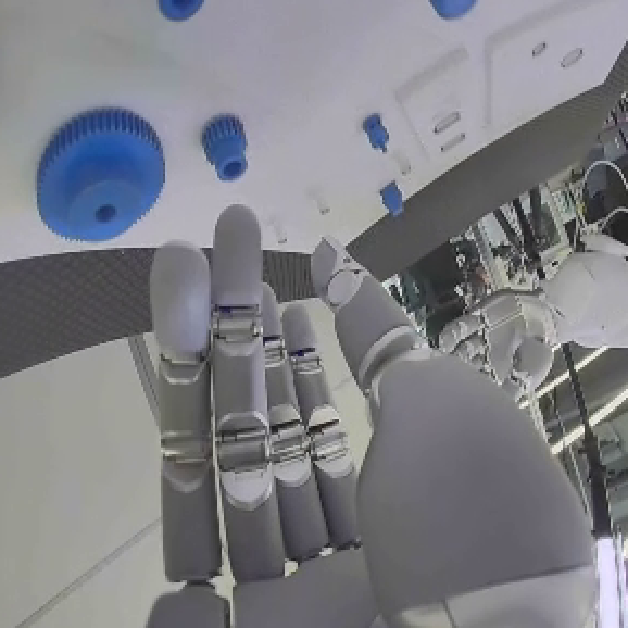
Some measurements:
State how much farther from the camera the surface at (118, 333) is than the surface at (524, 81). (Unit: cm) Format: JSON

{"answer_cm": 10.5}

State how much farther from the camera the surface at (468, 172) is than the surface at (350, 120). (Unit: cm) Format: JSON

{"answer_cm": 16.3}

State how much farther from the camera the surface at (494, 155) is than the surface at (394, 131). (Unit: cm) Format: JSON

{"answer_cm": 11.1}

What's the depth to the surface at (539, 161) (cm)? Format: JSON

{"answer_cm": 39.5}

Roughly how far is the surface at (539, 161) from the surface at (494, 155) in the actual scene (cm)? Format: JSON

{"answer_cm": 17.0}

